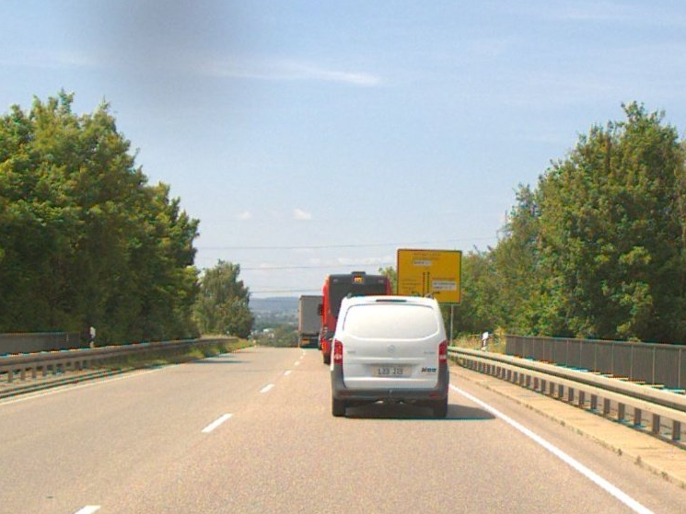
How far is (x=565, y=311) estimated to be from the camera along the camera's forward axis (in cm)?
5579

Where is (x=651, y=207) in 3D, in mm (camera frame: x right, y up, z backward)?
(11495, 1774, -54983)

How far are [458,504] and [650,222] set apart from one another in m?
44.9

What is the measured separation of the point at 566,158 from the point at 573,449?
38301 mm

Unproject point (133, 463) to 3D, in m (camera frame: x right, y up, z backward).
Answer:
(-2.23, -2.11, -15.95)

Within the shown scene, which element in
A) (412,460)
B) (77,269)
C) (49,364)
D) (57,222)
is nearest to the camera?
(412,460)

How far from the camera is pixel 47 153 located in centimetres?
5736

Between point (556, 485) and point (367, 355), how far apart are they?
29.5 feet

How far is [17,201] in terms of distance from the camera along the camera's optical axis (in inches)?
1979

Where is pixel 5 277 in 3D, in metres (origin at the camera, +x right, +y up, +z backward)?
(-10.90, -0.65, -48.98)

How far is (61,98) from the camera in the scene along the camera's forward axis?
196 ft

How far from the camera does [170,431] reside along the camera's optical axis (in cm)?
2057

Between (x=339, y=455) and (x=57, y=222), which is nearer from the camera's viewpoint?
(x=339, y=455)

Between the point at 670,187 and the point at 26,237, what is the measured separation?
77.1 feet

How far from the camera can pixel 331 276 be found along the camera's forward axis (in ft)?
176

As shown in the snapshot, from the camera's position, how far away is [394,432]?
799 inches

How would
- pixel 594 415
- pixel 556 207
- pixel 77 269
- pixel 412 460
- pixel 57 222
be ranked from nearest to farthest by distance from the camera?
1. pixel 412 460
2. pixel 594 415
3. pixel 57 222
4. pixel 556 207
5. pixel 77 269

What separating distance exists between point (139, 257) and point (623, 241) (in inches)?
1072

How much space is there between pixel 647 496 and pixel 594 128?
42247mm

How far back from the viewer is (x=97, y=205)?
2296 inches

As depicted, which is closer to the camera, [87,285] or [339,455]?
[339,455]

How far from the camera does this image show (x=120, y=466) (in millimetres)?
15641
